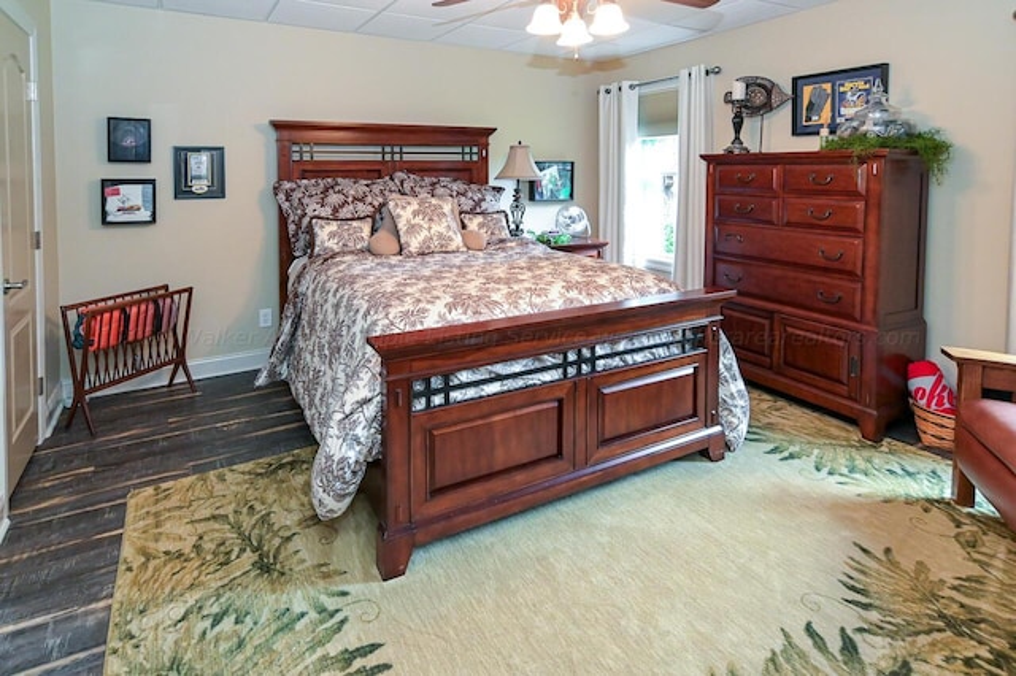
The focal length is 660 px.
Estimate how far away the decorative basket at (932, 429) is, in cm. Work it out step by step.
Edges: (909, 400), (950, 453)
True size ≈ 33.9 cm
Apparent size = √((950 - 909)² + (453 - 400)²) = 67 px
Distance from the camera = focal length × true size / apparent size = 660 × 33.9 / 67 = 333.9 cm
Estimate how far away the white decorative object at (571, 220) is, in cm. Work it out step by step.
Edges: (555, 222), (590, 222)
True size ≈ 30.3 cm
Apparent size = 590 - 555 = 35 px
Distance from the camera = focal length × true size / apparent size = 660 × 30.3 / 35 = 571.4 cm
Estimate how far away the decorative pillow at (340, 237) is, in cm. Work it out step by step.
Edges: (310, 233), (372, 233)
True size ≈ 38.4 cm
Apparent size = 372 - 310 = 62 px
Distance from the camera = focal length × true size / apparent size = 660 × 38.4 / 62 = 408.8 cm
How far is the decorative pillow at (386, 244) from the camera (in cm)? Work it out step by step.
Edges: (368, 246), (400, 246)
True size ≈ 19.1 cm
Apparent size = 400 - 368 = 32 px
Distance from the camera = focal length × true size / apparent size = 660 × 19.1 / 32 = 393.9 cm
